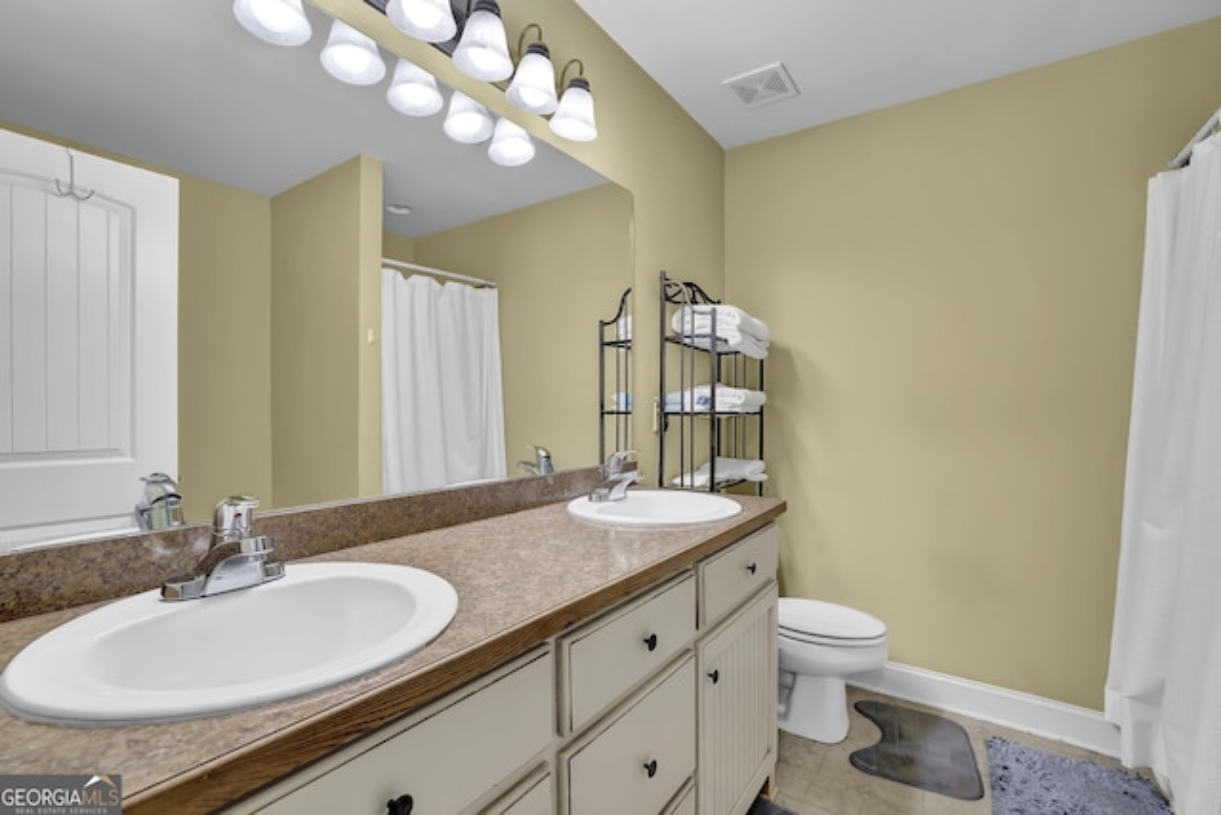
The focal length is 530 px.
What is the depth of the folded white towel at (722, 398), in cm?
204.3
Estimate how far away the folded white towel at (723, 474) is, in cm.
216.8
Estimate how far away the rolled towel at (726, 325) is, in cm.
200.6
